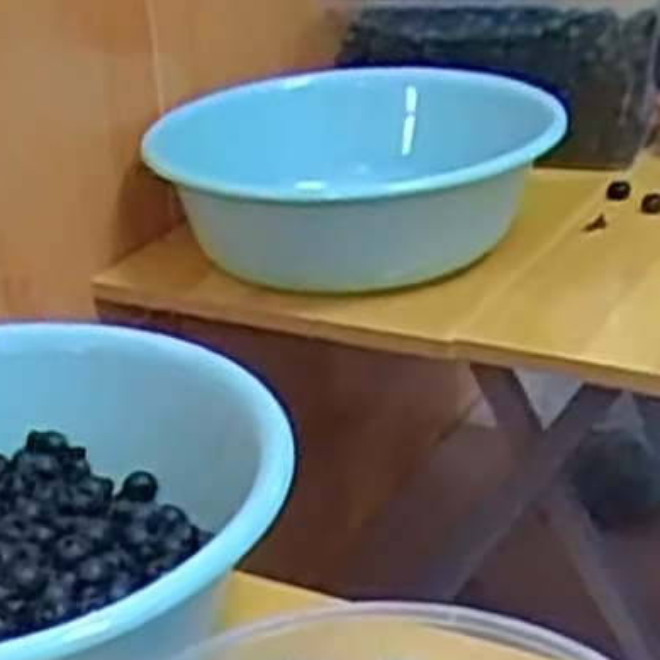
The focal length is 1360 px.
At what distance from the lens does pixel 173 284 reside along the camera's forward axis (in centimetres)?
101.2

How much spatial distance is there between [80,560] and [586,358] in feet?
1.284

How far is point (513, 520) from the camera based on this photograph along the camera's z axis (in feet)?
4.020

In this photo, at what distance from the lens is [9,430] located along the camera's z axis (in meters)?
0.708

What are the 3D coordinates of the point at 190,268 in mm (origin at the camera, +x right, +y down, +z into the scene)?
(-102, -45, 1005)

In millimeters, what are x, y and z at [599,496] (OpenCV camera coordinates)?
(291, 181, 1499)

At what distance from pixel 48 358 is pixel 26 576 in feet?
0.493

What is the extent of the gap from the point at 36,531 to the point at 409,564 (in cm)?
115.8

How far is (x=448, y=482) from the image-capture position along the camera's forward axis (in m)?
1.655

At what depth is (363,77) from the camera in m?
1.096

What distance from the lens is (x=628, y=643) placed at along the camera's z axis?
4.252 feet

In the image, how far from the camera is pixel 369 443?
160.5cm

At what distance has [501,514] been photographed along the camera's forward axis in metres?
1.225

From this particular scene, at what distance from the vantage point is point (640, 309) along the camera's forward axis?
92.6 centimetres

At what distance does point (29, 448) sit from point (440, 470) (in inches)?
38.58

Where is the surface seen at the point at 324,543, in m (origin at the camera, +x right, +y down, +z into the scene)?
(-0.006, 0.270, 1.709)

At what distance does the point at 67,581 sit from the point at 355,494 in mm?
1100
